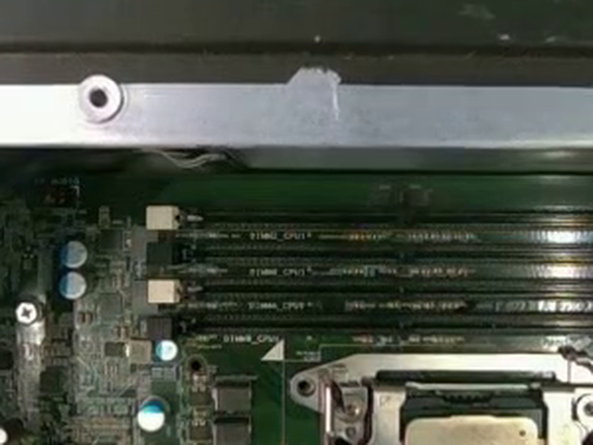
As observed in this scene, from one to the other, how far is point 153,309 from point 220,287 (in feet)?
0.068

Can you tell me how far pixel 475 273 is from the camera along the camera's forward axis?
0.235m

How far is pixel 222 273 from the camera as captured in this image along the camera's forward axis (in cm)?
22.9

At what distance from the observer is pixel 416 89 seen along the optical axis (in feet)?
0.277

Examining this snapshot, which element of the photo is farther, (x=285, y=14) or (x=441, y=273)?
(x=441, y=273)

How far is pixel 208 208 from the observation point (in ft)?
0.753

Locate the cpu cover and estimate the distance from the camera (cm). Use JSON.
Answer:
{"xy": [463, 390], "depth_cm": 23.2}

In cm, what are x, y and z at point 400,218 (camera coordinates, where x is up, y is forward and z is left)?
(0.1, 23.4, -3.0)

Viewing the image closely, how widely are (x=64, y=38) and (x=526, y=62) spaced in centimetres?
4.9

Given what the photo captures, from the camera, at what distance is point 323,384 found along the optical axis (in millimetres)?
231

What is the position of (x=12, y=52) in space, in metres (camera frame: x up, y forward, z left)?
(0.018, 0.081, 0.030)

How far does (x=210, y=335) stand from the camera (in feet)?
0.756

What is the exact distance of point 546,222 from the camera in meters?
0.236

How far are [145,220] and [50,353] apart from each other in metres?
0.048

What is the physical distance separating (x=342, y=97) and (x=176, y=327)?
14.4 centimetres

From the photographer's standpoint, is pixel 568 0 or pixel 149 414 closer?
pixel 568 0

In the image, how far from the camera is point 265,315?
231 millimetres
